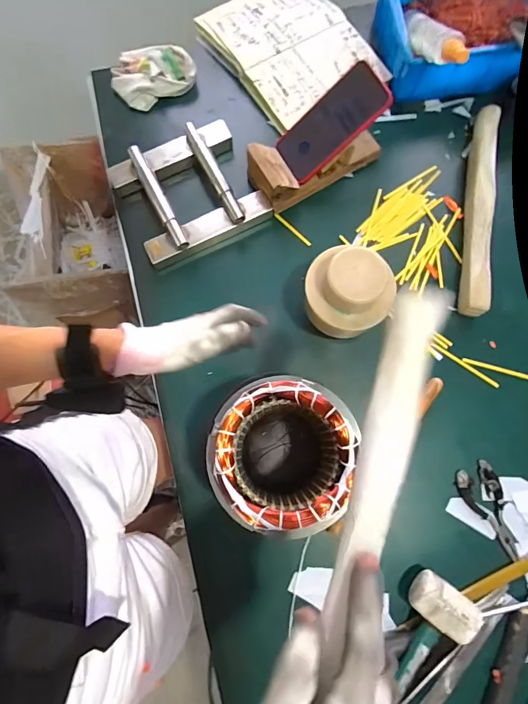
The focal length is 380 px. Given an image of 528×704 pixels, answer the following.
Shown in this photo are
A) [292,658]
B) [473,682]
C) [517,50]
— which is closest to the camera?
[292,658]

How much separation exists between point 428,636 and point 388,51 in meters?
0.84

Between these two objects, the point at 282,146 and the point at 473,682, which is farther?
the point at 282,146

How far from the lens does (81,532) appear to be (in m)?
0.37

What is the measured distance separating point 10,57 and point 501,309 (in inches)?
72.66

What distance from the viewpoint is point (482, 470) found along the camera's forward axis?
1.674ft

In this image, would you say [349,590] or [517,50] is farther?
[517,50]

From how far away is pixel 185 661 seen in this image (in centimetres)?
110.7

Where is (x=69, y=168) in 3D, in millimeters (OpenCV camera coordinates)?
(-517, -488, 1022)

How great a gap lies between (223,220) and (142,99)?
0.26 meters

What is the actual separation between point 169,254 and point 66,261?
2.570ft

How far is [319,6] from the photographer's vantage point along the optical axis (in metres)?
0.66

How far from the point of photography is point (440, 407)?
539mm

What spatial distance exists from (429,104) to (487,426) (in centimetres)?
52.5

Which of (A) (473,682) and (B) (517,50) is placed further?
(B) (517,50)

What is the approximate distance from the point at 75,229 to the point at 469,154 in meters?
1.07

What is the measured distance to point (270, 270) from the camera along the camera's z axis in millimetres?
584

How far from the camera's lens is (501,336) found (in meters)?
0.56

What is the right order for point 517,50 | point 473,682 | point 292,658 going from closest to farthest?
1. point 292,658
2. point 473,682
3. point 517,50

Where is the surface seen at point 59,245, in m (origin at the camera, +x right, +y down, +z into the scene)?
(-0.637, -0.334, 1.199)

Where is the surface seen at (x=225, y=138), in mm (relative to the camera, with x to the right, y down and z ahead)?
(-60, -334, 602)

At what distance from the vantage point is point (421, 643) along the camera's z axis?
44.2cm

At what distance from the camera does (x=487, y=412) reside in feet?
1.77
